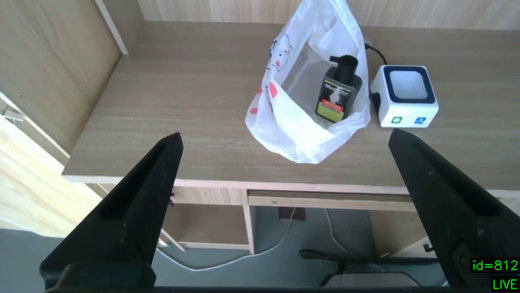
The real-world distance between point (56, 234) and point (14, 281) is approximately 25.3 centimeters.
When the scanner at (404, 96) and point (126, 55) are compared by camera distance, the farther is point (126, 55).
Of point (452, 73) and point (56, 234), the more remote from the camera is point (56, 234).
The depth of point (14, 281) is 105.4 centimeters.
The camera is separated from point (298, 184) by 44.4 centimeters.
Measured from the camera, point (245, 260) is 102.5 centimeters away.
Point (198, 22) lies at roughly 69.7 centimeters from the camera.
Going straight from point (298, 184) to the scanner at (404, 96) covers 24.9 centimeters.
